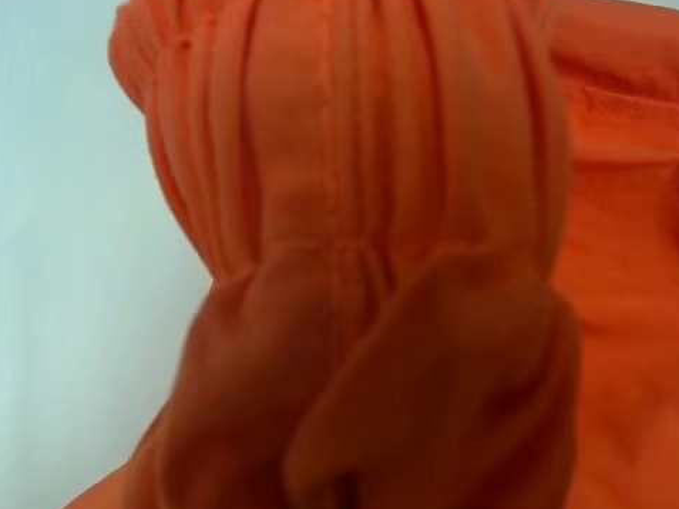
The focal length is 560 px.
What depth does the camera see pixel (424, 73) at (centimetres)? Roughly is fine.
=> About 6 centimetres.
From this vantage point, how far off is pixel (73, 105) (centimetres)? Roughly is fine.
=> About 27 centimetres.
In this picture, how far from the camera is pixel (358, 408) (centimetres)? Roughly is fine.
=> About 6 centimetres.
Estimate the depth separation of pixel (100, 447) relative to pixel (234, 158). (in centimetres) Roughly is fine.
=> About 12 centimetres.
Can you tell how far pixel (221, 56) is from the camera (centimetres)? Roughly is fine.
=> About 6 centimetres.
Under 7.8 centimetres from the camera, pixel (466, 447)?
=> Yes.
